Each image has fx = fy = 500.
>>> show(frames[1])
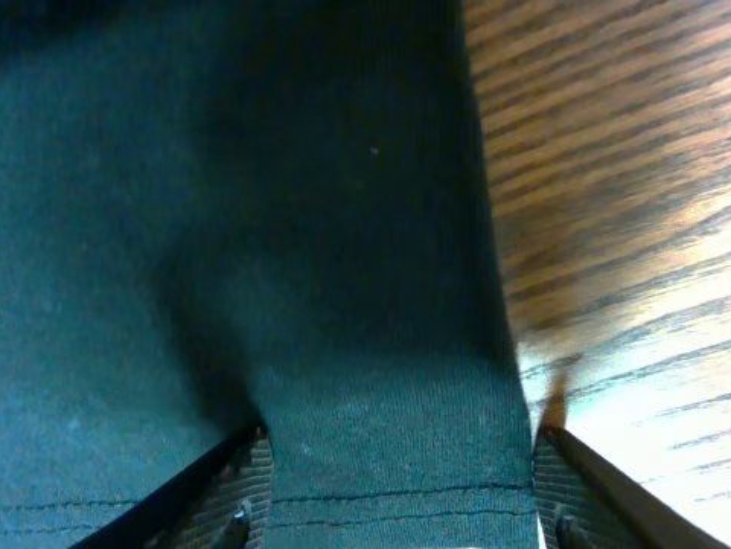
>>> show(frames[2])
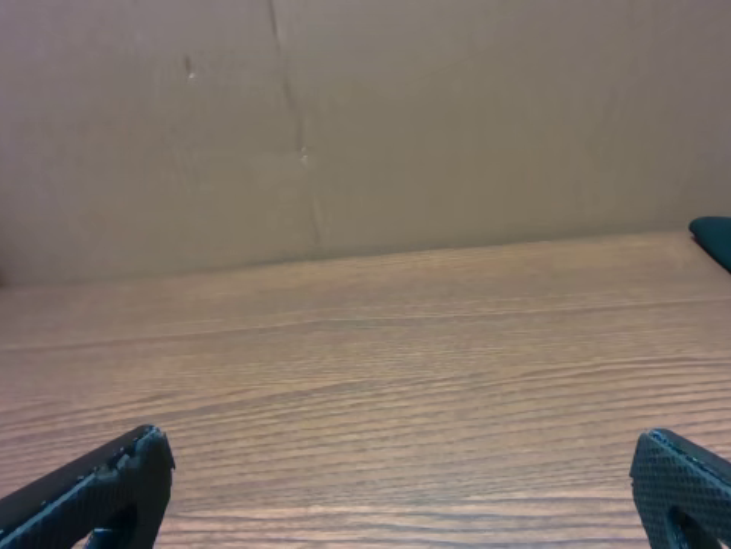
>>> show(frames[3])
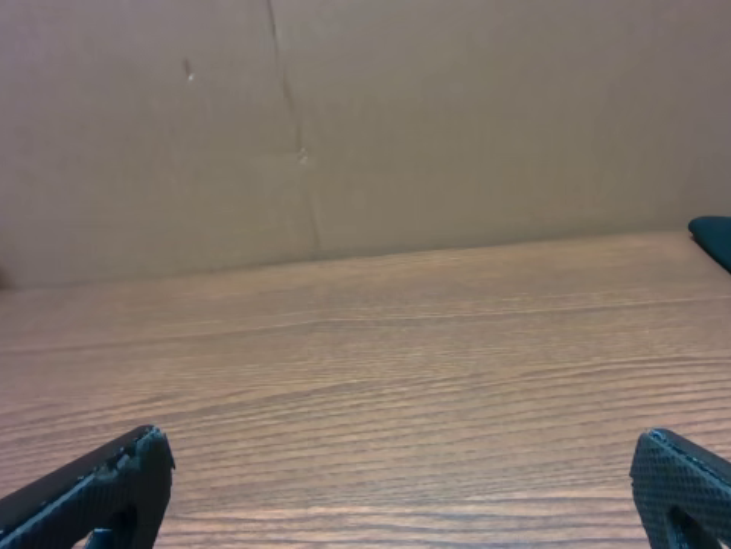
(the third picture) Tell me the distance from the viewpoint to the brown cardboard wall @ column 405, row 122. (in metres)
0.567 m

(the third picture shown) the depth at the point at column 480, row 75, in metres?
0.538 m

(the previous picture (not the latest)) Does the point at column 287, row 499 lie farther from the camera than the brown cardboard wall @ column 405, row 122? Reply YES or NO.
NO

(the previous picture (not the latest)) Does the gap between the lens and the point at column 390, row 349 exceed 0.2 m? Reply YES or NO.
YES

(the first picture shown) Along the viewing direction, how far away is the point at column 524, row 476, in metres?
0.090 m

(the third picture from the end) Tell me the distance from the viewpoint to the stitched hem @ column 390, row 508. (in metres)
0.095 m

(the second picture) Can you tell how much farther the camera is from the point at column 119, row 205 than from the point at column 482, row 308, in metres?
0.142 m

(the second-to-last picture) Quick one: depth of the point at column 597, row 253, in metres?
0.563 m

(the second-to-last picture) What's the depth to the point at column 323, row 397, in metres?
0.400 m

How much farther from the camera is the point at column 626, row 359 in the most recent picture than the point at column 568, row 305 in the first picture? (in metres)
0.309 m

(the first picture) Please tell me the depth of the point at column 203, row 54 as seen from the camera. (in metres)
0.063 m

